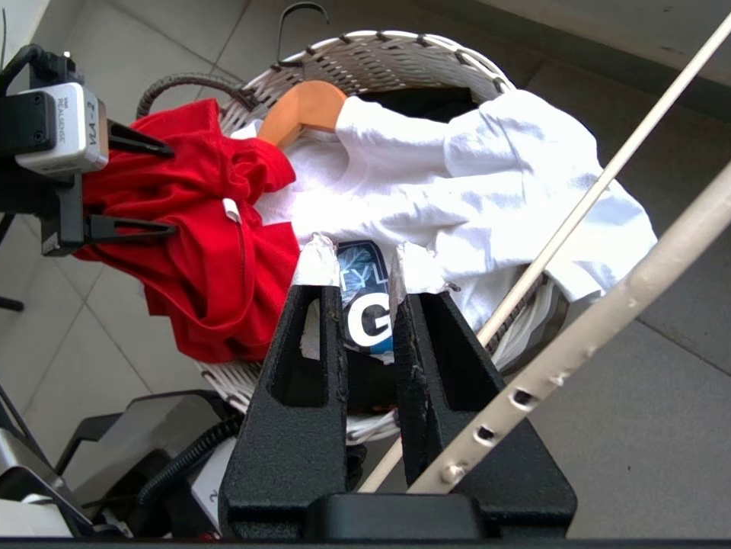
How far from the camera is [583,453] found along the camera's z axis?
603 mm

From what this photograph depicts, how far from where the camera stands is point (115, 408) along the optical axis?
3.263ft

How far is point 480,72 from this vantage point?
0.36 m

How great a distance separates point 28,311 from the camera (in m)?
1.19

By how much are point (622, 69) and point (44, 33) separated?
1377mm

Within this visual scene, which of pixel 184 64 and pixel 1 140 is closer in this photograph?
pixel 1 140

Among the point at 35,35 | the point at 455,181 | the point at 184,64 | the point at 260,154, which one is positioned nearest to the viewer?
the point at 455,181

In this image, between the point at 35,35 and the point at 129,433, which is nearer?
the point at 129,433

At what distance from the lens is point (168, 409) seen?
58.6cm

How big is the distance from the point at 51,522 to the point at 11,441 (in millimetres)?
121

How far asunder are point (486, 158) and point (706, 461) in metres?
0.45

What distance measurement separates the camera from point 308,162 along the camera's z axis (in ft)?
1.51

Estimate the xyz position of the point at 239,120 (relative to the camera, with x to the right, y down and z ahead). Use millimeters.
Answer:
(-131, -159, 501)

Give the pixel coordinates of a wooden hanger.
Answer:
(302, 107)

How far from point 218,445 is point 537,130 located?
1.437ft

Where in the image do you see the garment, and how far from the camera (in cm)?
[205, 252], 35.8 cm

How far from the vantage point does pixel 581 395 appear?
0.61m

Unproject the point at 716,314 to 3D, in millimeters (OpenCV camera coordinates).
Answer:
(382, 44, 570)

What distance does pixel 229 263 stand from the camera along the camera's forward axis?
0.36 metres
